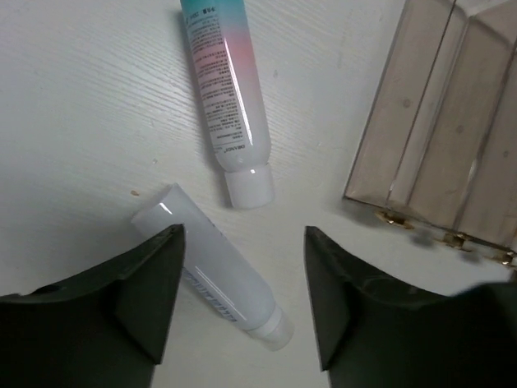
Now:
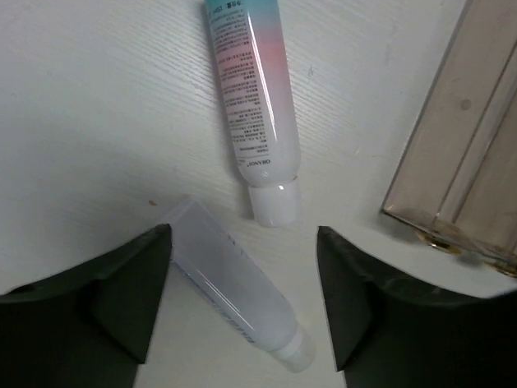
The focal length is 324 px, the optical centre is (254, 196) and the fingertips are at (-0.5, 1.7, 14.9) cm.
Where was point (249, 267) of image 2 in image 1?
[229, 248]
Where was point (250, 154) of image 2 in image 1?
[226, 140]
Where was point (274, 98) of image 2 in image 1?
[244, 91]
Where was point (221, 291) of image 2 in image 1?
[205, 273]
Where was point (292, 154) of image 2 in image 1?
[263, 141]
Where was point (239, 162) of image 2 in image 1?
[216, 150]
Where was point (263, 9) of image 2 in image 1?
[234, 15]
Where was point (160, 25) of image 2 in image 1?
[141, 31]
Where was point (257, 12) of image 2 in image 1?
[229, 18]
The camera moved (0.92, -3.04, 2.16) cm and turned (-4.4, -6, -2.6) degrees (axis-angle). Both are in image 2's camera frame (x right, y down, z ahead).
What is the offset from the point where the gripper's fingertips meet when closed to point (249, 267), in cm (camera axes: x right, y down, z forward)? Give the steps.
Match in image 1: (229, 248)
Lens distortion: small
Without the rotation = (229, 248) rotated by (4.4, 6, 2.6) degrees = (261, 222)
Disparity in y = 222 − 267 = -45 px
Pixels from centre = 222 − 196 = 26 px
Depth = (focal length × move down − pixels from centre × move ahead) / disparity = (324 × (-3.04) − 26 × 2.16) / (-45) = (-984.96 − 56.16) / (-45) = -1041.12 / (-45) = 23.1 cm
Right of the camera = (x − centre x) × depth / focal length = (249 − 254) × 23.1 / 324 = -0.4 cm
Down from the camera = (y − centre y) × depth / focal length = (267 − 196) × 23.1 / 324 = 5.1 cm
From the fingertips = (right, down, depth) − fingertips = (-0.4, 5.1, 23.1) − (-0.5, 1.7, 14.9) = (0.1, 3.4, 8.2) cm
Between the fingers? no
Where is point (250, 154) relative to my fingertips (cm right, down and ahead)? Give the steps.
Match in image 1: (226, 140)
Lens distortion: small
Without the rotation = (226, 140) rotated by (4.4, 6, 2.6) degrees = (263, 114)
Disparity in y = 114 − 154 = -40 px
Pixels from centre = 114 − 196 = -82 px
Depth = (focal length × move down − pixels from centre × move ahead) / disparity = (324 × (-3.04) − (-82) × 2.16) / (-40) = (-984.96 − (-177.12)) / (-40) = -807.84 / (-40) = 20.2 cm
Right of the camera = (x − centre x) × depth / focal length = (250 − 254) × 20.2 / 324 = -0.2 cm
Down from the camera = (y − centre y) × depth / focal length = (154 − 196) × 20.2 / 324 = -2.6 cm
From the fingertips = (right, down, depth) − fingertips = (-0.2, -2.6, 20.2) − (-0.5, 1.7, 14.9) = (0.3, -4.3, 5.3) cm
Between the fingers? no
